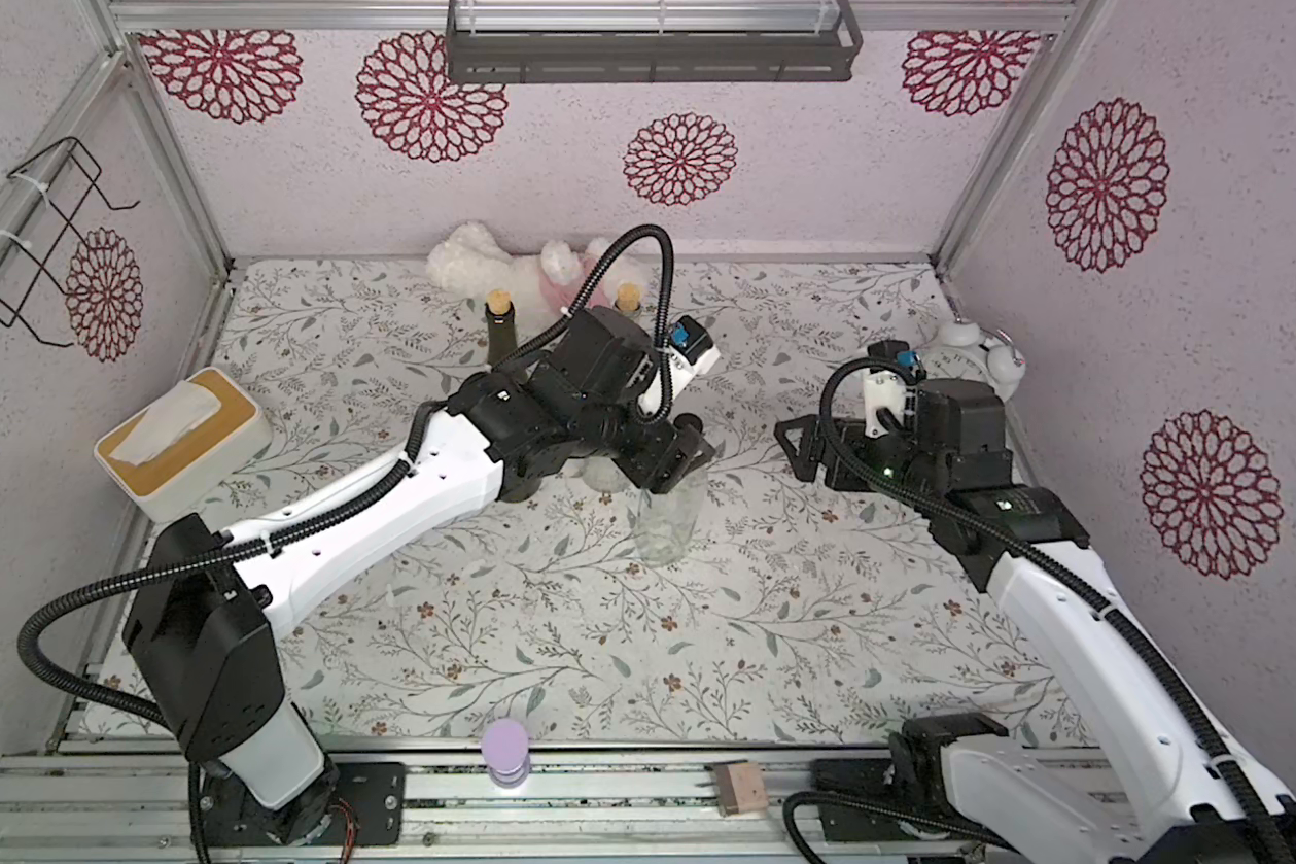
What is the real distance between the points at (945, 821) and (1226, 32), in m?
0.798
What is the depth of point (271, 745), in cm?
56.5
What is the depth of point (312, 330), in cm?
115.2
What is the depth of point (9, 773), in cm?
78.7
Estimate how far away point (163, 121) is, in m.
1.055
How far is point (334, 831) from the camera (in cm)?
73.8
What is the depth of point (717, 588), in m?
0.900
